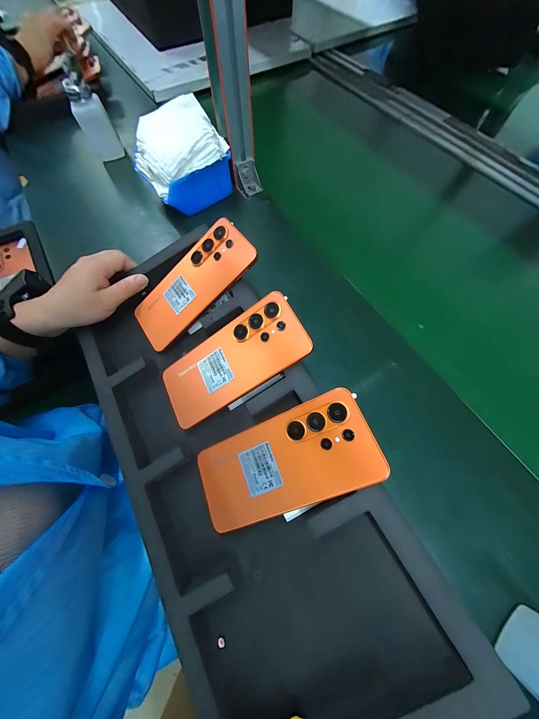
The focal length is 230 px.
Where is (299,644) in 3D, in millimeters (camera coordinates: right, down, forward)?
(25, 239, 195)

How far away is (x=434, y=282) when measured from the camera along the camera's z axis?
23.65 inches

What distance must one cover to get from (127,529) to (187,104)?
58.4 cm

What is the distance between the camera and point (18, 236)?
442mm

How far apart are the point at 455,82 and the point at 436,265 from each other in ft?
2.149

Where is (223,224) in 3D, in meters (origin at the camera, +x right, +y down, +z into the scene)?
(-0.053, -0.158, 0.272)

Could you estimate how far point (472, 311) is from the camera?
60.5 cm

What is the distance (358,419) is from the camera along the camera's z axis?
19.1 cm

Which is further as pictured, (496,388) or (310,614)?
(496,388)

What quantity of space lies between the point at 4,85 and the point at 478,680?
1147mm

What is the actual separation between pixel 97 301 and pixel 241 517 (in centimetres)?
28.3

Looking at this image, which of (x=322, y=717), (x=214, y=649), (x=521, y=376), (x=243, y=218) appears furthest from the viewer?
(x=521, y=376)

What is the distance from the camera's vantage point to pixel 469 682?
0.145 metres

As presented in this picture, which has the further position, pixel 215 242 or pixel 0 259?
pixel 0 259

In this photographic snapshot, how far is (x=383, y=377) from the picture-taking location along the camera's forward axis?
29.8 centimetres

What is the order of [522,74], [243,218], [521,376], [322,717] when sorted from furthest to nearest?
1. [522,74]
2. [521,376]
3. [243,218]
4. [322,717]

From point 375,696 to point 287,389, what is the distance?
0.225m

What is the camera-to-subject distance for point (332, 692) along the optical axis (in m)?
0.178

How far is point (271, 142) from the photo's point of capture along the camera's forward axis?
0.924 metres

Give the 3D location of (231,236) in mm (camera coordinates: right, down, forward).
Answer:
(-43, -142, 269)

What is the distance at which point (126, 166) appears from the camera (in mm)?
490

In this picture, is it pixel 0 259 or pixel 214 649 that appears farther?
pixel 0 259

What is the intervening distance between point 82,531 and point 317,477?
0.666ft
